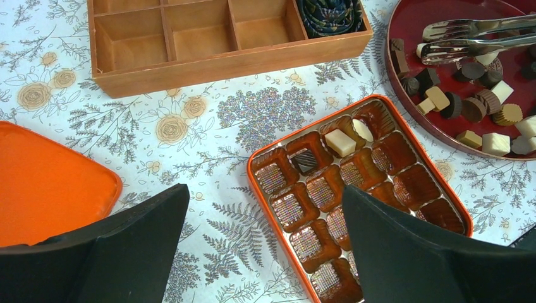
What is the distance that the fingertips are from the orange tray at <389, 168>?
[1] 23.1 cm
[2] 43.6 cm
[3] 12.3 cm
[4] 6.5 cm
-> 1
Tell me if the chocolate at <451, 113> is further right than the fingers.
[1] Yes
[2] No
-> 1
You're trying to reach the red plate at <418, 12>. Move left or right?
[1] right
[2] left
-> 1
